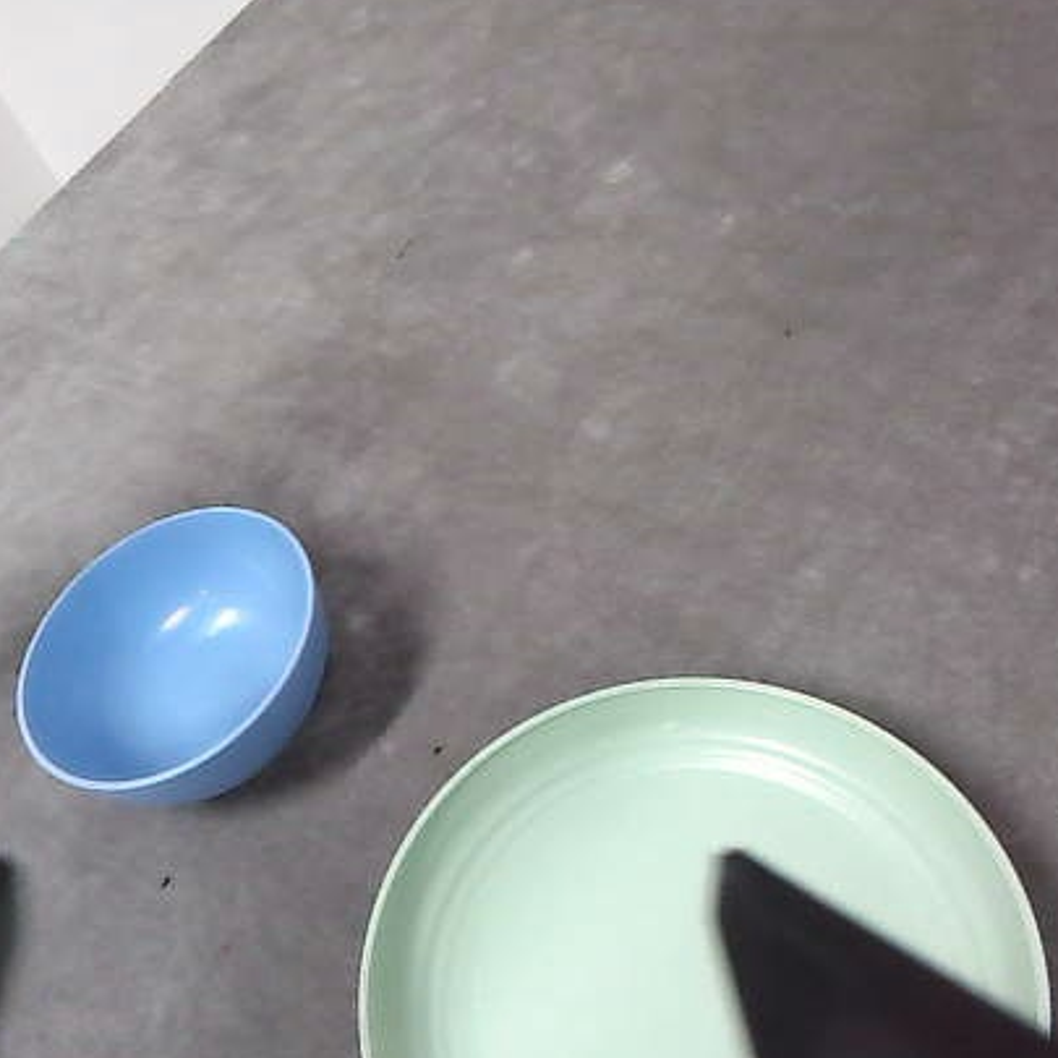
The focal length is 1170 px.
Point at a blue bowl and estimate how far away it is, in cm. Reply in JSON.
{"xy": [171, 651], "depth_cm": 52.8}
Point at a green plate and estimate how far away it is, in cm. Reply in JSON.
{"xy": [688, 962], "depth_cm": 37.5}
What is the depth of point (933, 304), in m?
0.491
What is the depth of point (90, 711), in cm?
50.4
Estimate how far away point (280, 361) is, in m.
0.642
